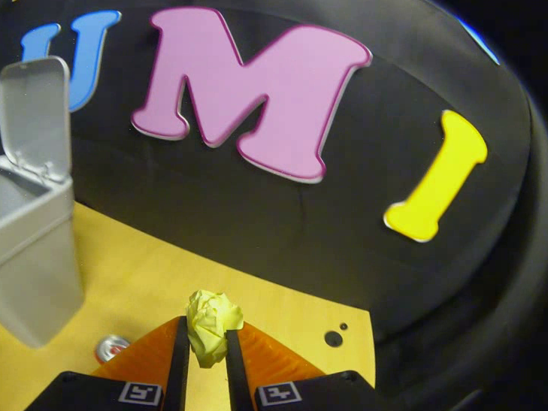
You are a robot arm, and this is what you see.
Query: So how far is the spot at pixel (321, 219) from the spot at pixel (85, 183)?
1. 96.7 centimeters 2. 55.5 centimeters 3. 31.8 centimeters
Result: 2
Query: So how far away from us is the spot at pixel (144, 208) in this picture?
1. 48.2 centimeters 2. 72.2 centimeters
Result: 1
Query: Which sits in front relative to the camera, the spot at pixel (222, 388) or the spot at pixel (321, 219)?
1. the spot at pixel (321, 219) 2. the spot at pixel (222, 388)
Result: 2
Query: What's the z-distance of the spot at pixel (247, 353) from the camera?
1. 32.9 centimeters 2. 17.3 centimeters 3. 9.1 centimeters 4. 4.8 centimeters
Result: 3
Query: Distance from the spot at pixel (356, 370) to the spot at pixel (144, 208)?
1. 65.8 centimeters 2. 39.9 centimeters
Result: 1
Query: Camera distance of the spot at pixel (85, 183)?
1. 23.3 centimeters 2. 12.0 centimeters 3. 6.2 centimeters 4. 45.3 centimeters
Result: 4
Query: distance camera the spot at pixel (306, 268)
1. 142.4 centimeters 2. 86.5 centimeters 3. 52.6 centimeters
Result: 3
